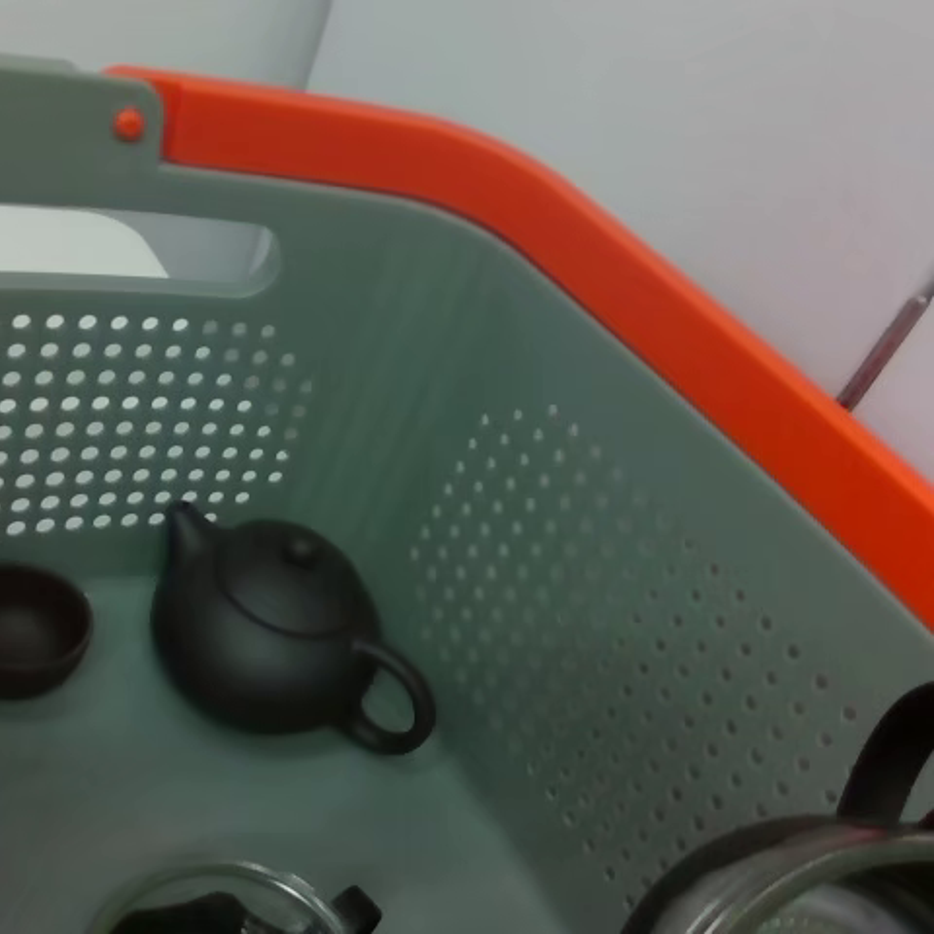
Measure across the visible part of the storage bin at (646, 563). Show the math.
Physical size ≈ 23.5 cm
Edge pixels: (311, 98), (311, 880)
Apparent size = 880 − 98 = 782 px
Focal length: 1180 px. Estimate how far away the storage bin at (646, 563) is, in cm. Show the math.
Depth = focal length × physical size / apparent size = 1180 × 23.5 / 782 = 35.5 cm
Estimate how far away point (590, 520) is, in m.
0.36
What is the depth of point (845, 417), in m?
0.29
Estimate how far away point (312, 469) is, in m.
0.43
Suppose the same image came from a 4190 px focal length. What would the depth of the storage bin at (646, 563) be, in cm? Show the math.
Depth = focal length × physical size / apparent size = 4190 × 23.5 / 782 = 125.9 cm
